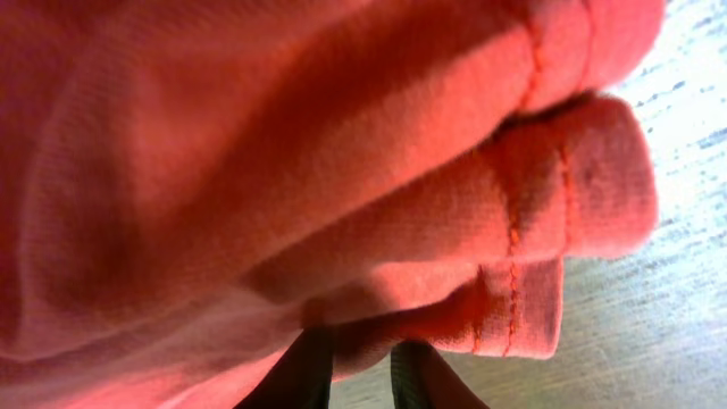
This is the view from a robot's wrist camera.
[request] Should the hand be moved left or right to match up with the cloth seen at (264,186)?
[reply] Left
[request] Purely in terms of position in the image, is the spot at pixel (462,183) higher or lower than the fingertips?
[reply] Higher
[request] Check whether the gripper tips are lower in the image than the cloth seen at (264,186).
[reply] Yes
